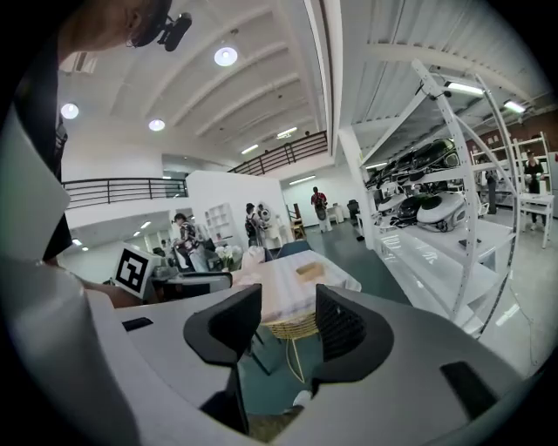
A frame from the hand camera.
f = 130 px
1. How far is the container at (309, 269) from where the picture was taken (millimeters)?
805mm from the camera.
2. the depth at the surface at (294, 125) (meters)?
It's about 6.748m away.
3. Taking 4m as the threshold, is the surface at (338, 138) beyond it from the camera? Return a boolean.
false
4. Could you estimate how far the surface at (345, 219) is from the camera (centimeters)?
Approximately 557.8cm.
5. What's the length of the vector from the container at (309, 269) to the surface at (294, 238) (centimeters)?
It's about 273.8cm.
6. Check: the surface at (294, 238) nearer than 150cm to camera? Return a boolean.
false
